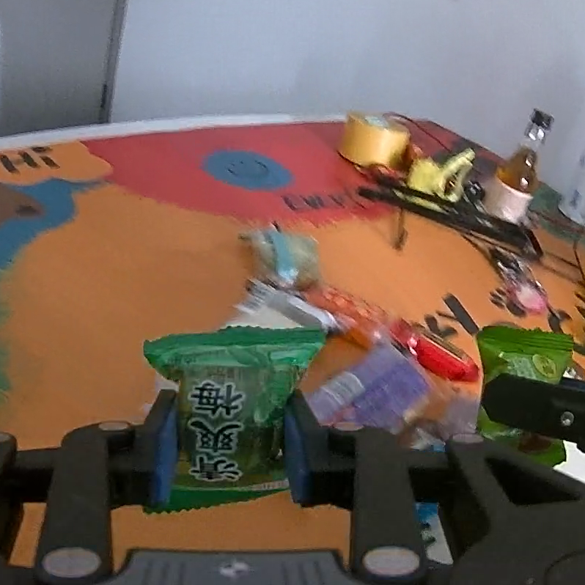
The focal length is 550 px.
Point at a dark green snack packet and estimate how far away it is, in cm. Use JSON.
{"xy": [235, 376], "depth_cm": 14.1}
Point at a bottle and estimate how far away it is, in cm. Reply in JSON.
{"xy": [512, 187], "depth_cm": 56.9}
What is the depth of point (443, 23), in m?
0.920
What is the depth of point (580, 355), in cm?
41.2
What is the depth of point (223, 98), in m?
1.523
